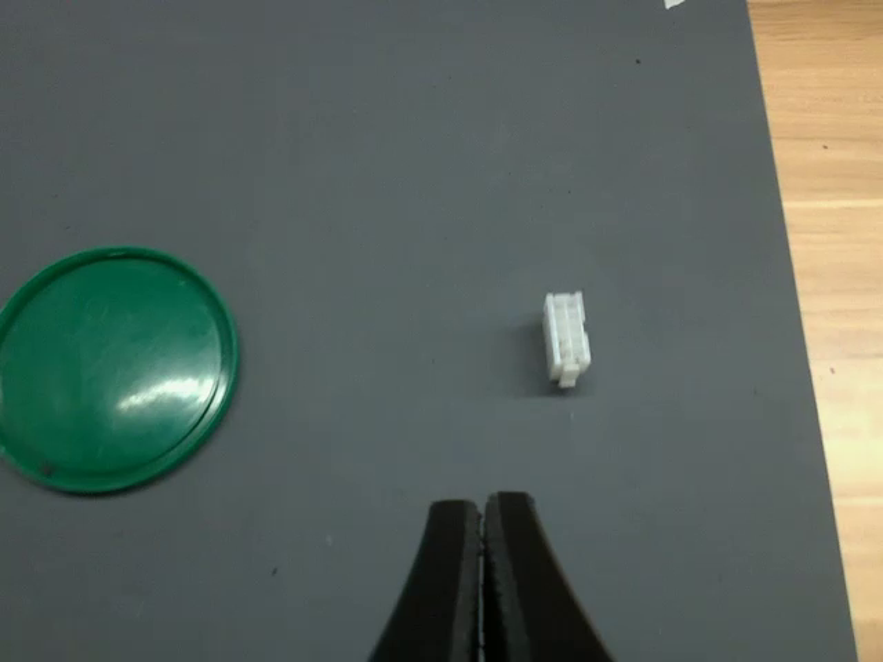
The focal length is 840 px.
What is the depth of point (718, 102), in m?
0.330
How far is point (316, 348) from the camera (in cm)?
30.0
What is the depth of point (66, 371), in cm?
29.4
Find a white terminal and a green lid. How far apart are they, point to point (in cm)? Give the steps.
White terminal: at (569, 355), depth ≈ 27.4 cm
Green lid: at (117, 338), depth ≈ 29.8 cm
Gap in the image plane ≈ 15.6 cm
Depth gap = 29.8 − 27.4 = 2.4 cm
Total distance = √(gap in the image plane² + depth gap²) = √(15.6² + 2.4²) = 15.8 cm
